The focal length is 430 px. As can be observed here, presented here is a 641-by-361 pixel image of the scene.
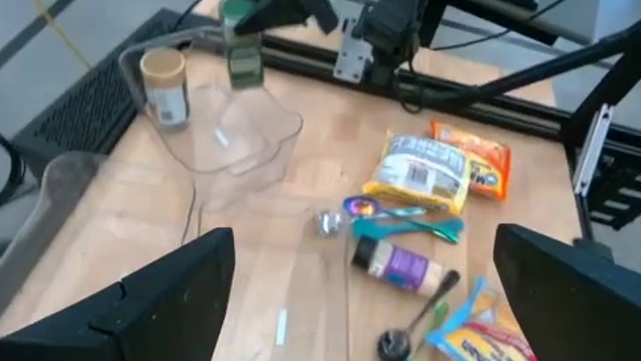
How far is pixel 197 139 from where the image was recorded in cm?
65.6

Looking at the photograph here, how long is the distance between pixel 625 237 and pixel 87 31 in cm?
255.3

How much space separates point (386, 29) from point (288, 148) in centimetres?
24.9

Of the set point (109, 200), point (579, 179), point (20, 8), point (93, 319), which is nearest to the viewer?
point (93, 319)

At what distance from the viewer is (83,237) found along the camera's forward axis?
0.54 meters

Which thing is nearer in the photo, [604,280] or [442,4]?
[604,280]

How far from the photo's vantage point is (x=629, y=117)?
2188 millimetres

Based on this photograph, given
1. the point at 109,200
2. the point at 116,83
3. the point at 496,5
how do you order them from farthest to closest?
the point at 116,83 > the point at 496,5 > the point at 109,200

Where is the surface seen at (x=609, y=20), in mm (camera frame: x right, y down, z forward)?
(1846, -1020, 2661)

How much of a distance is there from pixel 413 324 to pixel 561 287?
1.607 ft

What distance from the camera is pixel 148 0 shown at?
2.19 metres

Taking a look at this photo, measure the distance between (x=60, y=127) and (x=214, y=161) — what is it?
548mm

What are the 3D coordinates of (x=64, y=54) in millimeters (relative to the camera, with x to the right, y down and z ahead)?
(-1151, -564, 1889)

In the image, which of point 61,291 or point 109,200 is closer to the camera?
point 61,291

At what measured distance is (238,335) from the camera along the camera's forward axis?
503mm

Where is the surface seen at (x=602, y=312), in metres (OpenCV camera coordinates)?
(0.047, 0.022, 0.071)

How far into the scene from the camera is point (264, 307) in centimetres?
52.6

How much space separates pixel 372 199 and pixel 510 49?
1775 millimetres

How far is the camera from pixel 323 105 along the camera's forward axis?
74.3cm

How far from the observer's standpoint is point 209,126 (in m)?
0.67

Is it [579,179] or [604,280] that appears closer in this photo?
[604,280]

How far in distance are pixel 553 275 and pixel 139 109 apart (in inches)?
26.20

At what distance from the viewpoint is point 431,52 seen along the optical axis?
0.87m
